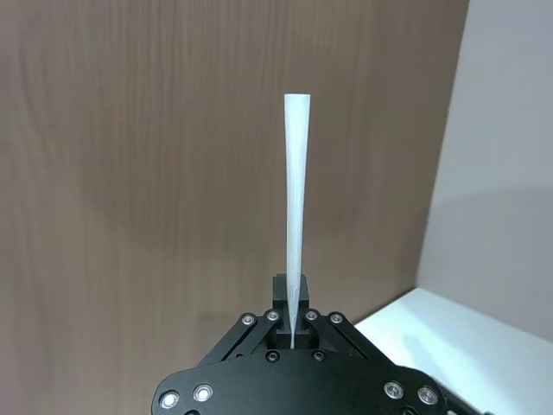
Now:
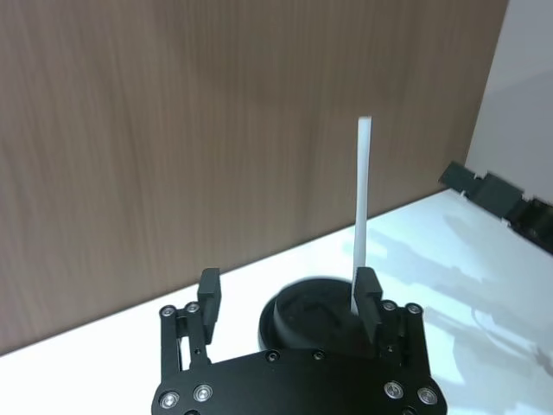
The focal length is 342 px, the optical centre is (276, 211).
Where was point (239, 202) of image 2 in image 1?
[176, 364]
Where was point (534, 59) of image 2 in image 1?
[471, 182]
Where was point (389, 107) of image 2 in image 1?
[339, 238]
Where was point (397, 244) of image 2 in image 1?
hidden
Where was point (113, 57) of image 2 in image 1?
[19, 255]
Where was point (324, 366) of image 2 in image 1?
on the gripper
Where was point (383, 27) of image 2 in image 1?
[329, 170]
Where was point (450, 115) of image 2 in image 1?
[400, 232]
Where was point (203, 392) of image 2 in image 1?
on the gripper
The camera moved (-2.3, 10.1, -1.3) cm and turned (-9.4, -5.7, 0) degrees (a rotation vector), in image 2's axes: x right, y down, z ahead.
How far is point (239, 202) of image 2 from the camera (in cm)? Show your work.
In image 1: (176, 364)
Lens distortion: small
Without the rotation = (176, 364) rotated by (9.4, 5.7, 0) degrees = (217, 298)
Shift in y = 298 - 202 = 96 px
Pixels from centre = 298 - 211 = 87 px
Depth = (focal length · move down - pixels from centre · move ahead) / shift = (342 · 10.1 - 87 · (-1.3)) / 96 = (3454.2 - (-113.1)) / 96 = 3567.3 / 96 = 37.2 cm
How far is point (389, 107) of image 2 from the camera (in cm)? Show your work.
In image 1: (339, 238)
Lens distortion: small
Without the rotation = (339, 238) rotated by (9.4, 5.7, 0) degrees = (375, 182)
Shift in y = 182 - 107 = 75 px
Pixels from centre = 182 - 211 = -29 px
Depth = (focal length · move down - pixels from centre · move ahead) / shift = (342 · 10.1 - (-29) · (-1.3)) / 75 = (3454.2 - 37.7) / 75 = 3416.5 / 75 = 45.6 cm
